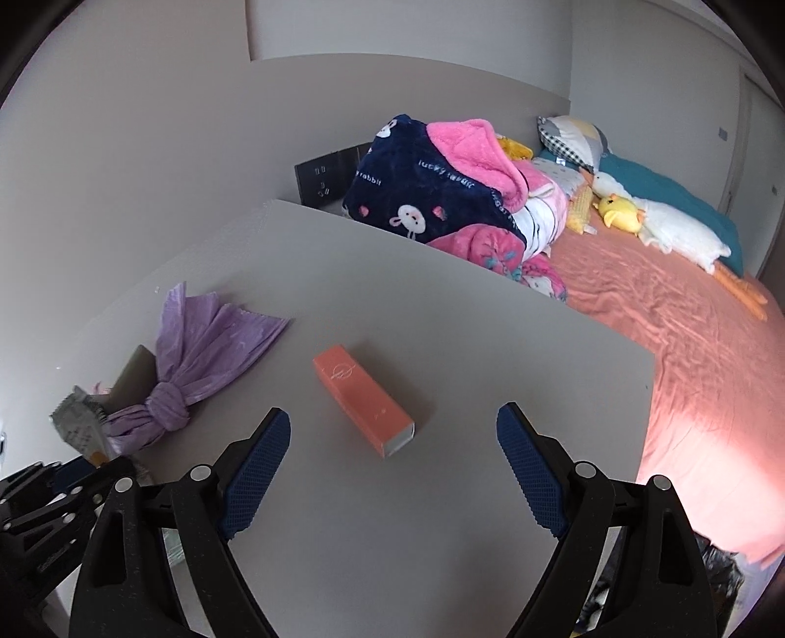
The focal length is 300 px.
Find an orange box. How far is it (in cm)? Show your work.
Position in the image: (363, 398)
Edge pixels: (344, 413), (380, 384)
Span in the image = √((380 - 344)² + (413 - 384)²) = 46 px
Actual span ≈ 2.3 cm
Distance from the camera = focal length × actual span / span in the image = 300 × 2.3 / 46 = 15.0 cm
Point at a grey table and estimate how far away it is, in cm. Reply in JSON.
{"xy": [442, 305], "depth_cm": 21.4}
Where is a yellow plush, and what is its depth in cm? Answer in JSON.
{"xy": [621, 211], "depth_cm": 85.8}
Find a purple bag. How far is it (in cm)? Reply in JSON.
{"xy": [196, 363], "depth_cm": 16.6}
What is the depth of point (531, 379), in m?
0.17
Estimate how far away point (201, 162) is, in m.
0.27
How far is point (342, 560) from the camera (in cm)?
10.5
